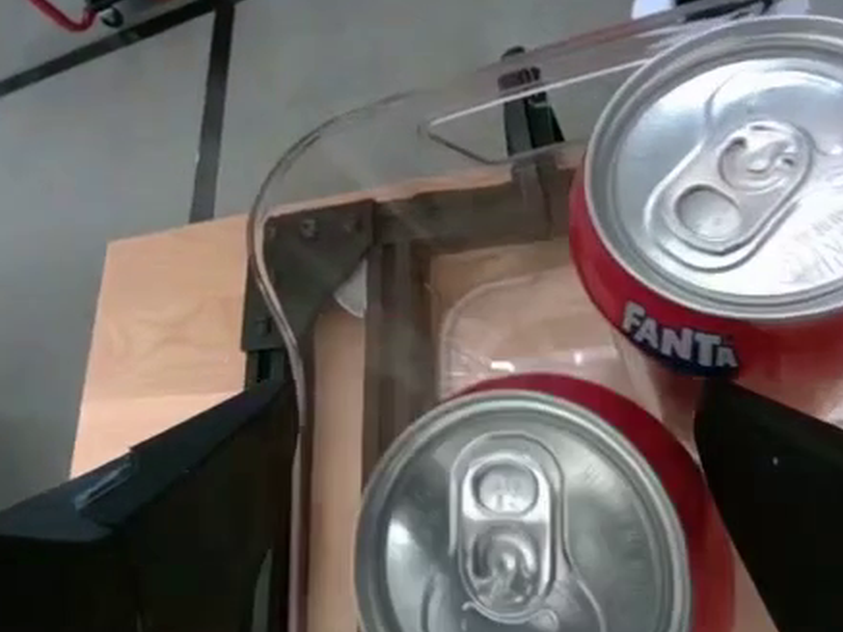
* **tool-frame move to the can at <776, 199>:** right by 5 centimetres; up by 4 centimetres; forward by 0 centimetres
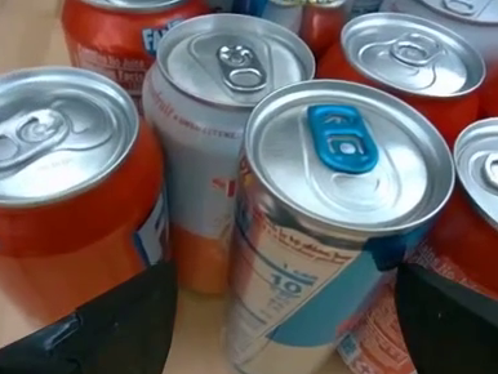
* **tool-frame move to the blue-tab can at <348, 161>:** right by 2 centimetres; up by 3 centimetres; forward by 0 centimetres
